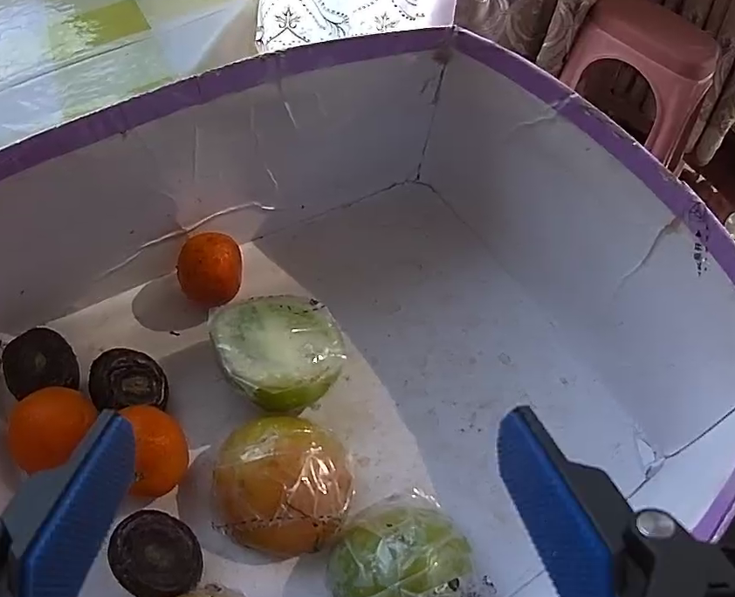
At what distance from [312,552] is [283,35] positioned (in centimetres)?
104.6

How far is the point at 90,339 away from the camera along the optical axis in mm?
259

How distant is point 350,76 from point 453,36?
6.2 centimetres

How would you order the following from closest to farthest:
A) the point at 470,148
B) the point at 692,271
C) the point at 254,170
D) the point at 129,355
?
the point at 692,271
the point at 129,355
the point at 254,170
the point at 470,148

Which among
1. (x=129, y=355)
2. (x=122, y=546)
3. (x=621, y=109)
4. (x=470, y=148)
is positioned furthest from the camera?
(x=621, y=109)

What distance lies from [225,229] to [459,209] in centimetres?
14.4

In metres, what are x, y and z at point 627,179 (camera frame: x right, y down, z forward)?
(0.123, -0.054, 0.228)

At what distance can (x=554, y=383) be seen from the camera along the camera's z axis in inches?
10.73

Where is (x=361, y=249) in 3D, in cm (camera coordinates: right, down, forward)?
(-0.3, -2.9, 31.4)

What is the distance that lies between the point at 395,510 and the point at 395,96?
0.211 metres

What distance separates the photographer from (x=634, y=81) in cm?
117.6

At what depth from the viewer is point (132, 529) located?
0.611ft

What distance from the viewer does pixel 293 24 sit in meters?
1.003

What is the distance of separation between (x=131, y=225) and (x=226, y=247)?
0.165ft

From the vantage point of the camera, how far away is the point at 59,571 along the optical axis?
2.70 inches

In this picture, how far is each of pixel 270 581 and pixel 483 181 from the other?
0.240m

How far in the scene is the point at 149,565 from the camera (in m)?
0.181

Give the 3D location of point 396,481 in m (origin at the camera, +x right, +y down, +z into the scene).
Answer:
(0.014, 0.084, 0.238)

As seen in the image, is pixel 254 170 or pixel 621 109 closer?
pixel 254 170

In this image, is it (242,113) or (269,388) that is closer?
(269,388)

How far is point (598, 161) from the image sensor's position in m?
0.237

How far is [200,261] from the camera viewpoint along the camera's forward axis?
258mm
